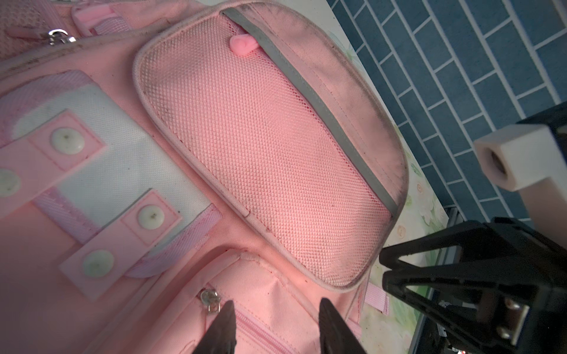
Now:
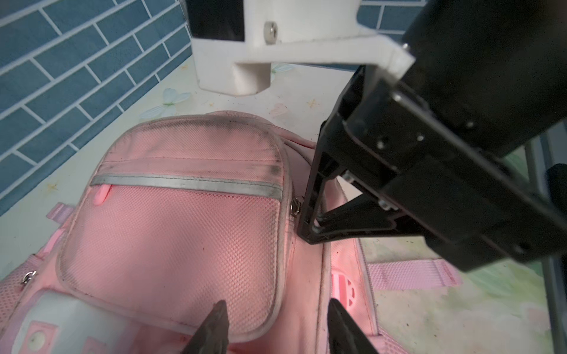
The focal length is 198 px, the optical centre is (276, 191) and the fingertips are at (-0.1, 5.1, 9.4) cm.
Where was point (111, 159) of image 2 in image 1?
[266, 18]
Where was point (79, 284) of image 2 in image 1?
[176, 123]
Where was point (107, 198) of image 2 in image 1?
[248, 57]
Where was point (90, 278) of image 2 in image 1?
[200, 131]
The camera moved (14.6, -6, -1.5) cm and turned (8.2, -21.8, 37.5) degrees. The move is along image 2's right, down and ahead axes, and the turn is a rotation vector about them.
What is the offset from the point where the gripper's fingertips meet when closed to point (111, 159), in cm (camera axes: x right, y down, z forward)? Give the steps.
Match in image 1: (266, 18)
Lens distortion: small
Without the rotation = (266, 18) rotated by (-8.2, 21.8, -37.5) degrees = (252, 80)
Disparity in x = 252 - 111 = 141 px
Pixels from centre = 252 - 276 = -24 px
Depth = (focal length * move right - pixels from centre * move ahead) / disparity = (198 * 14.6 - (-24) * (-1.5)) / 141 = (2890.8 - 36) / 141 = 2854.8 / 141 = 20.2 cm
Right of the camera ≈ -16.9 cm
Down from the camera ≈ -3.1 cm
Offset = (right, down, depth) - fingertips = (-16.9, -3.1, 20.2) - (-0.1, 5.1, 9.4) = (-16.8, -8.2, 10.8) cm
If I closed now, would that point be between the fingertips? no
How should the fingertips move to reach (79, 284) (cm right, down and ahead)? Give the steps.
Match in image 1: (176, 123)
Lens distortion: small
Without the rotation = (176, 123) rotated by (-8.2, 21.8, -37.5) degrees = (246, 200)
Disparity in x = 246 - 79 = 167 px
Pixels from centre = 246 - 276 = -30 px
Depth = (focal length * move right - pixels from centre * move ahead) / disparity = (198 * 14.6 - (-30) * (-1.5)) / 167 = (2890.8 - 45) / 167 = 2845.8 / 167 = 17.0 cm
Right of the camera ≈ -17.0 cm
Down from the camera ≈ 7.4 cm
Offset = (right, down, depth) - fingertips = (-17.0, 7.4, 17.0) - (-0.1, 5.1, 9.4) = (-16.9, 2.3, 7.6) cm
If I closed now, would that point be between the fingertips? no
